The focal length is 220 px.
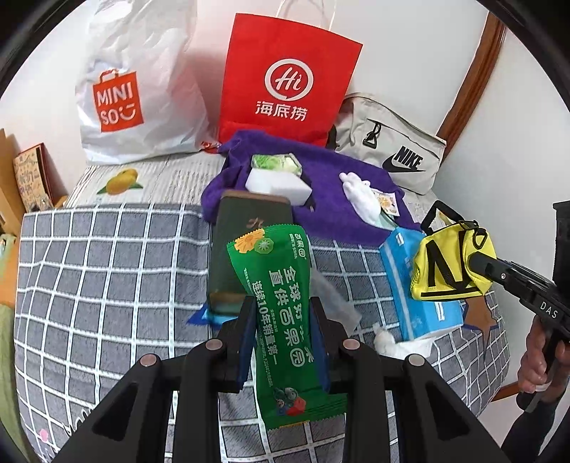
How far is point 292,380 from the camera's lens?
0.100m

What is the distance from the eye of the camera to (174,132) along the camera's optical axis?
0.294 m

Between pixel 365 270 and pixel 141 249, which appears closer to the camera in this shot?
pixel 141 249

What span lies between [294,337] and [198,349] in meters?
0.055

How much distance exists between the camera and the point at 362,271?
290mm

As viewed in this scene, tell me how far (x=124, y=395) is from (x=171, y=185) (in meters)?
0.317

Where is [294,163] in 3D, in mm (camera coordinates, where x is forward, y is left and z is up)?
(352, -22, 143)

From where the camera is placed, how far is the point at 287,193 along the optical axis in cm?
28.3

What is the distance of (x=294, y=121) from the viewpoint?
37.5 cm

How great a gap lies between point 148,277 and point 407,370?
0.786ft

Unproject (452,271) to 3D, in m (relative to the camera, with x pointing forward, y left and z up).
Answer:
(0.164, -0.167, -0.023)

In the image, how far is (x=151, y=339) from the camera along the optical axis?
0.172m

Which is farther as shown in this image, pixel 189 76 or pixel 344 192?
pixel 344 192

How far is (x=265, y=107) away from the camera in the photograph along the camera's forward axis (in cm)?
34.4

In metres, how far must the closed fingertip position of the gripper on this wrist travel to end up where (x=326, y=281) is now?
0.141

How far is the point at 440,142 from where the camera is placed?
1.438 ft

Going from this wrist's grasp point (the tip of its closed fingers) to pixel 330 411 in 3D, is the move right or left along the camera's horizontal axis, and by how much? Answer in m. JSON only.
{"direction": "right", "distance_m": 0.026}

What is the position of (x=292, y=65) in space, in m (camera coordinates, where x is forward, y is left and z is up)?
(0.279, -0.019, 0.312)

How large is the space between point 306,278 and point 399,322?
0.210m

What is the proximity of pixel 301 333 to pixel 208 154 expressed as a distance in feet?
1.201

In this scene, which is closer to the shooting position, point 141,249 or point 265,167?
point 141,249

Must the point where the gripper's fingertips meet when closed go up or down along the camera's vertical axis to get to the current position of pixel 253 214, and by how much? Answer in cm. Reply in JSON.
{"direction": "up", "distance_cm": 6.7}

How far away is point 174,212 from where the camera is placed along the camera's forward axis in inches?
9.86

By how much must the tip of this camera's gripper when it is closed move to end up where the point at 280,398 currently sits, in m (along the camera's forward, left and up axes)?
(-0.034, 0.000, -0.045)

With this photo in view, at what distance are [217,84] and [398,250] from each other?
0.441 m

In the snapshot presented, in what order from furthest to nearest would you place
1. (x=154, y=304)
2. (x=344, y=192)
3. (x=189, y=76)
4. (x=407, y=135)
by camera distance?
(x=407, y=135)
(x=344, y=192)
(x=189, y=76)
(x=154, y=304)

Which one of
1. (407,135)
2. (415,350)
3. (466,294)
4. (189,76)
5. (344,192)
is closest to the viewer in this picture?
(466,294)
